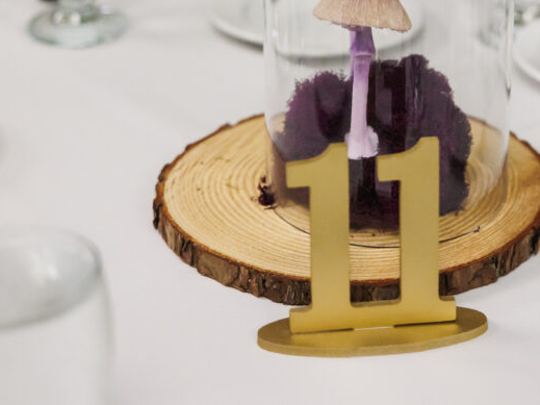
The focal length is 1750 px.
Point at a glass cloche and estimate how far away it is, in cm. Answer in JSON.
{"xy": [388, 19], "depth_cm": 100.2}
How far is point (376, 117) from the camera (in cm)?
104.5
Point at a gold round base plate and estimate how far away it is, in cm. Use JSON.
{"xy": [371, 336], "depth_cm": 95.9}
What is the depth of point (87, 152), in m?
1.155
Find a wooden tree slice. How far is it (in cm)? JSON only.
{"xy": [281, 244], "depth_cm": 102.5}
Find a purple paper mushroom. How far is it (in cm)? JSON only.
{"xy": [359, 0], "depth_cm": 100.2}
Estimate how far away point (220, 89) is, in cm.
125.8
